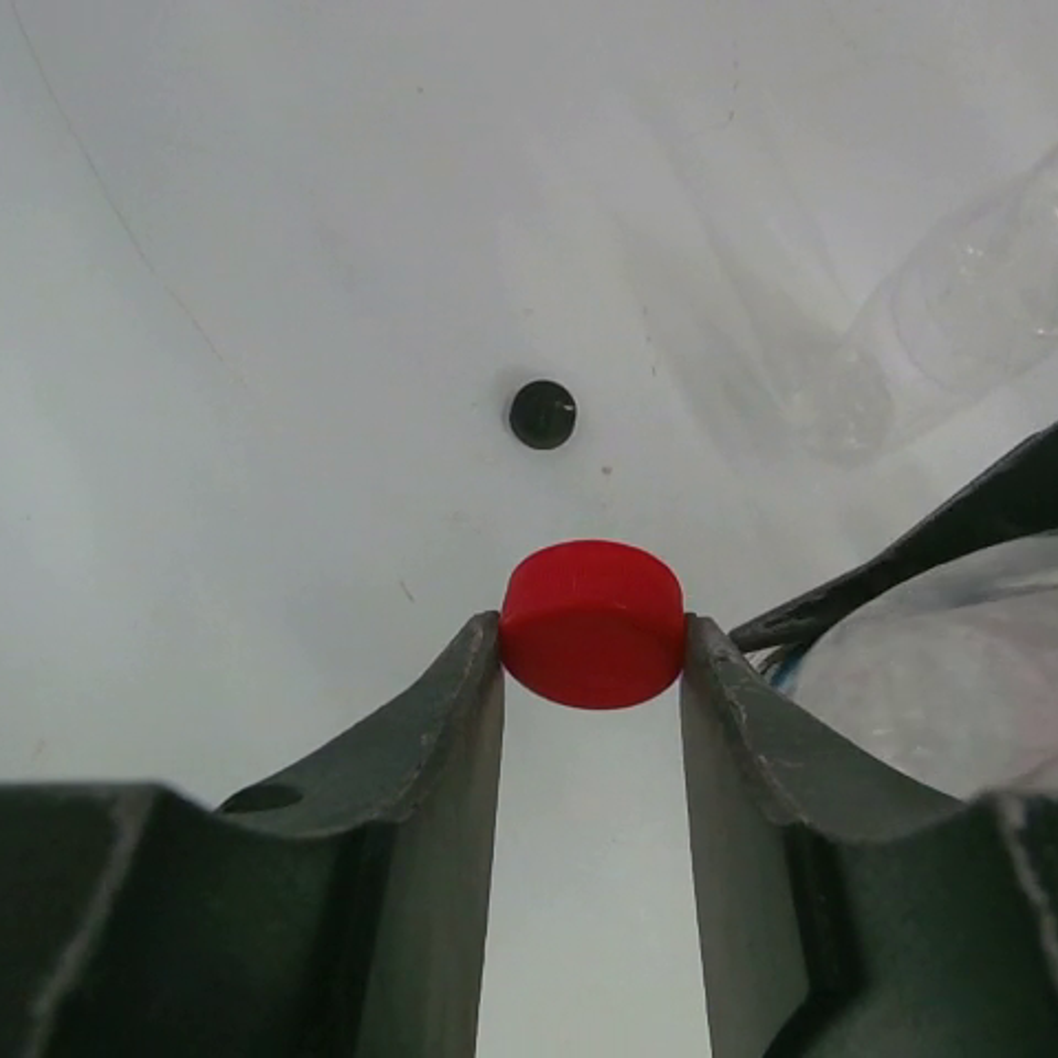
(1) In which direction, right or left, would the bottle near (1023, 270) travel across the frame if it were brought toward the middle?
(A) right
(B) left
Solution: (B)
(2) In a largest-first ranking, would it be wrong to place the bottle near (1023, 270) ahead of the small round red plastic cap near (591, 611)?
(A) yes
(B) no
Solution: (B)
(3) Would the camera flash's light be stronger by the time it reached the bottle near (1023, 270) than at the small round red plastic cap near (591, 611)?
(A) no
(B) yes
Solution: (A)
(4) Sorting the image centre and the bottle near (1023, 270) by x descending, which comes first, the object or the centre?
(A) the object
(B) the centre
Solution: (A)
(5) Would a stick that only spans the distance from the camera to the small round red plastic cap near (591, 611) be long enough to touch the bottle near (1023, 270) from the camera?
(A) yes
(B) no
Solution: (B)
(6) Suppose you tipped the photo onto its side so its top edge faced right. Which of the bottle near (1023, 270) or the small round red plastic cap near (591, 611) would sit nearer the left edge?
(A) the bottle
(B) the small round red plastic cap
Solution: (B)
